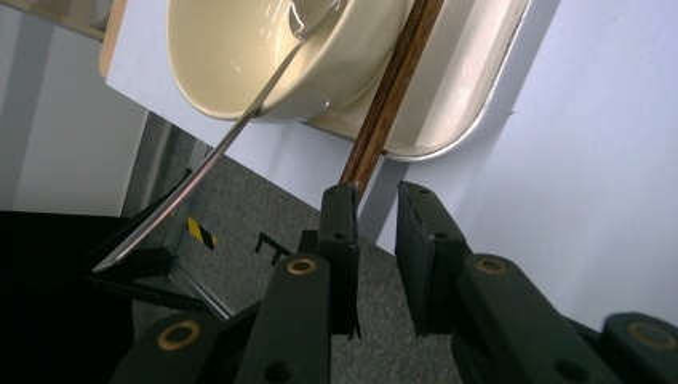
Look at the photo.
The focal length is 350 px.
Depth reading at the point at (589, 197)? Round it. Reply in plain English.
Looks like 5 in.

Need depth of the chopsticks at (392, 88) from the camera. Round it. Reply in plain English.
Roughly 6 in.

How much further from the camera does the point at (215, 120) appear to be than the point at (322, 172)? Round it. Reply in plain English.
Close to 2 in.

